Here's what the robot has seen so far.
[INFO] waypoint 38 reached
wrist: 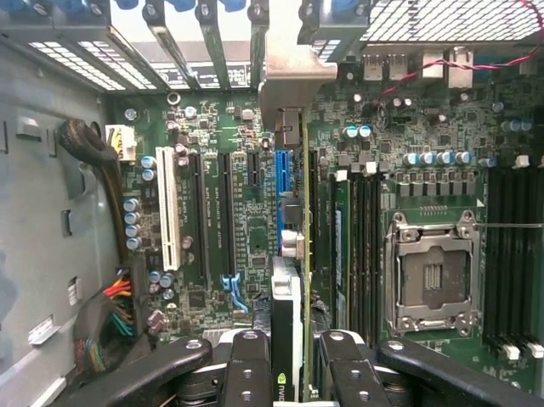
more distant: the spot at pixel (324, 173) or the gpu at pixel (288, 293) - the spot at pixel (324, 173)
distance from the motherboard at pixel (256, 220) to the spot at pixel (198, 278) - 6.0 cm
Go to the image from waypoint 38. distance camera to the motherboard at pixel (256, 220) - 24.7 cm
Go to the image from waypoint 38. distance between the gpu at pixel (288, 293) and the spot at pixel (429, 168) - 18.0 cm
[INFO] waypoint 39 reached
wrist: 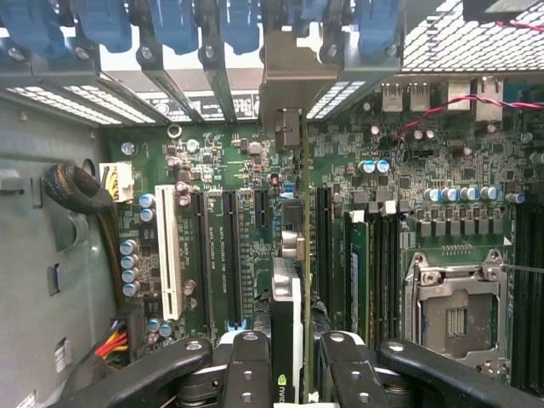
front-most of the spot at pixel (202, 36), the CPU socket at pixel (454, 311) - the spot at pixel (202, 36)
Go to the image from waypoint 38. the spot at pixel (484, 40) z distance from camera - 20.9 cm
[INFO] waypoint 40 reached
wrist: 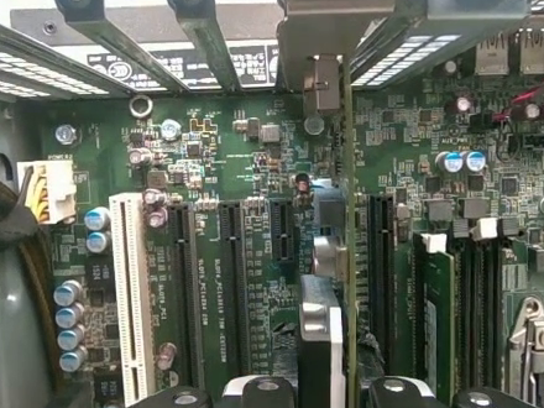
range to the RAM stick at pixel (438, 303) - 18.7 cm
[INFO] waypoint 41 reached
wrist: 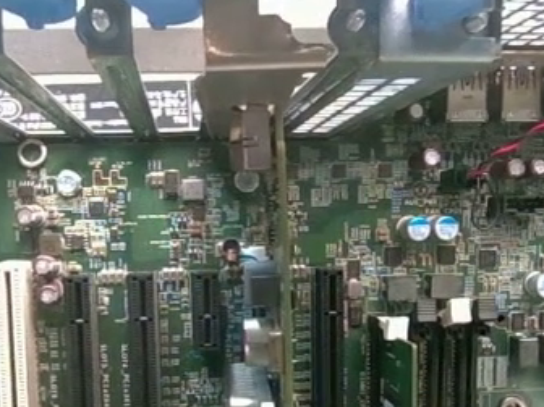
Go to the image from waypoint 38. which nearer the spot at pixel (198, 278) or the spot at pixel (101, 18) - the spot at pixel (101, 18)
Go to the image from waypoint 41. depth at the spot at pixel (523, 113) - 21.0 cm
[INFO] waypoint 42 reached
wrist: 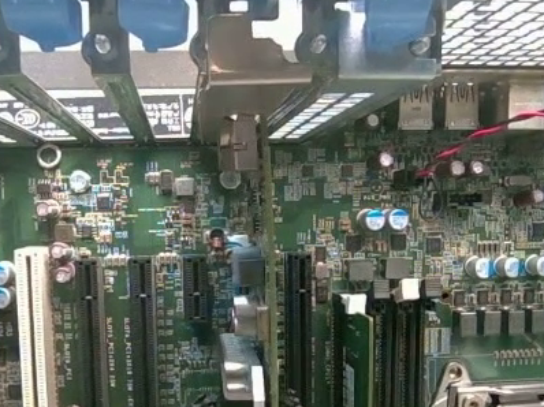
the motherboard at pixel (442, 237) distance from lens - 22.7 cm
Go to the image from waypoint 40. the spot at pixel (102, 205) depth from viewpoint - 20.2 cm
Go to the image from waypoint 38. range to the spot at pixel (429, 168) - 25.1 cm
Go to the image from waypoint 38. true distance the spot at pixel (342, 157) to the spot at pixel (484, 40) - 11.4 cm
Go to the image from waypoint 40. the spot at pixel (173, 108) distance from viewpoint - 19.9 cm
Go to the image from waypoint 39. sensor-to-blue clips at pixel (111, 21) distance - 9.5 cm
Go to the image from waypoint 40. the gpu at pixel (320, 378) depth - 11.7 cm
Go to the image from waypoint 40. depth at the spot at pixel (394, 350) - 20.5 cm
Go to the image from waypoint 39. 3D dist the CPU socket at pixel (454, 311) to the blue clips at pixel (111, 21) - 25.8 cm
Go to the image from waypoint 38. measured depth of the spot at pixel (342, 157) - 24.2 cm
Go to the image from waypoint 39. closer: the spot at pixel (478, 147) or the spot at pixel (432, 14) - the spot at pixel (432, 14)
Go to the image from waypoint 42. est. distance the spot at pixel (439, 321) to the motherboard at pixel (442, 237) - 3.5 cm
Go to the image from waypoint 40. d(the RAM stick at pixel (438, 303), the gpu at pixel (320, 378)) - 8.8 cm
